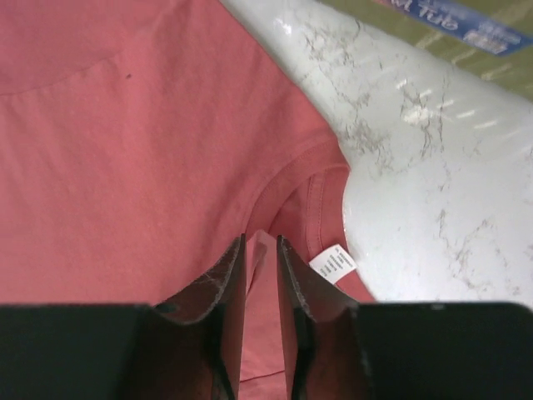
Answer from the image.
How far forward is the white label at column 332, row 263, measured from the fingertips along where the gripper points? 43 mm
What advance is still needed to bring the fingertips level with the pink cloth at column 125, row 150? 113 mm
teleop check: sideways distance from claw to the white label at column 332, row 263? 54 mm right
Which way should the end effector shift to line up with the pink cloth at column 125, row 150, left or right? Left
